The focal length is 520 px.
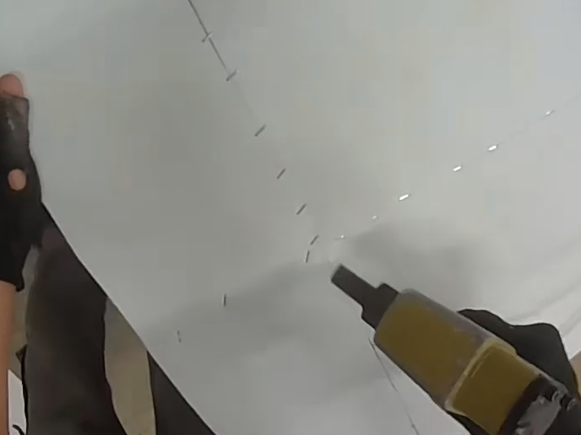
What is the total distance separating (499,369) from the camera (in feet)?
0.826

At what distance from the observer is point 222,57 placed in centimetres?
34.3

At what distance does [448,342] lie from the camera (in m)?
0.276

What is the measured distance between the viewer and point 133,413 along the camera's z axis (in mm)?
767

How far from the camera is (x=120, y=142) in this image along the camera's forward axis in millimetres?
342

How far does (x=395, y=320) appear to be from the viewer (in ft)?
1.036

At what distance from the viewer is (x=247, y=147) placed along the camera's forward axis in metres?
0.367

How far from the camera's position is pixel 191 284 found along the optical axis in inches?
15.23

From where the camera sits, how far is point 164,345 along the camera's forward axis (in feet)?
1.297
